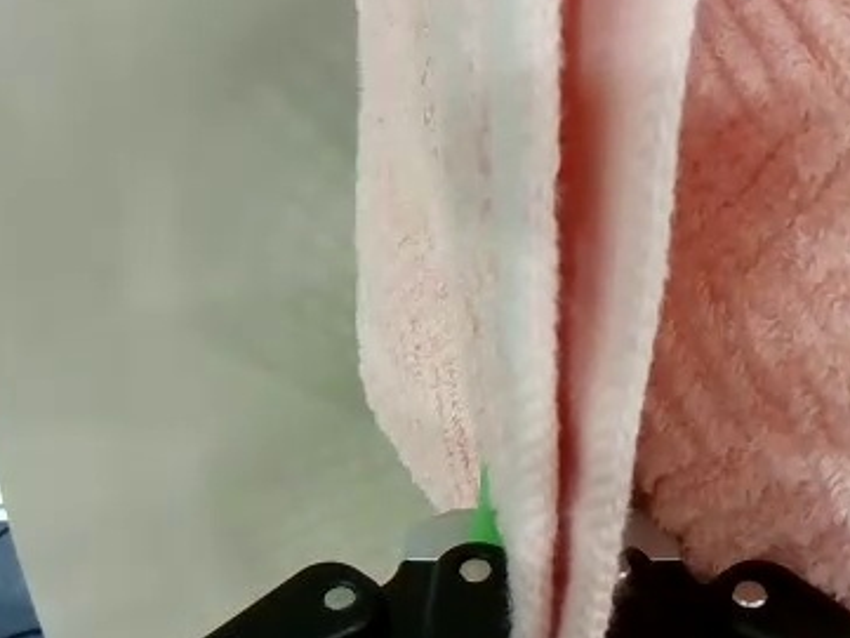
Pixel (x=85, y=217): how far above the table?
approx. 0.0 inches
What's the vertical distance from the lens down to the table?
approx. 19.9 inches
